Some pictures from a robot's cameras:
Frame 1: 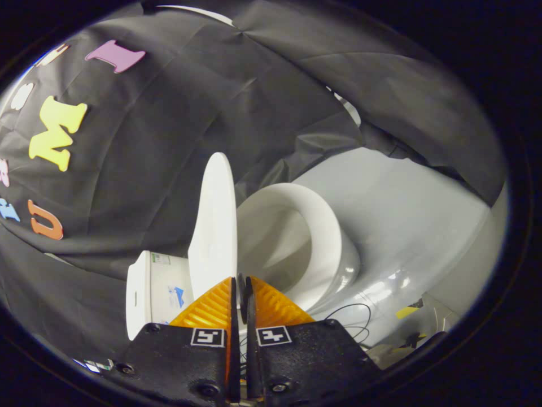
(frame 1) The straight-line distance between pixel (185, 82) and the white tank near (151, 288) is 88 cm.
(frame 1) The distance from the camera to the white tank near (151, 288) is 37 cm.
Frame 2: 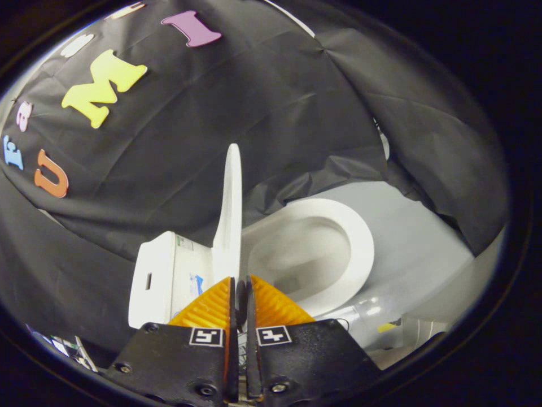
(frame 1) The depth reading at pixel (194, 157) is 79 cm.
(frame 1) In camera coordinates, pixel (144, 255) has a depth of 44 cm.
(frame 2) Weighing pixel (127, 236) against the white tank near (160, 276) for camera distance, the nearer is the white tank near (160, 276).
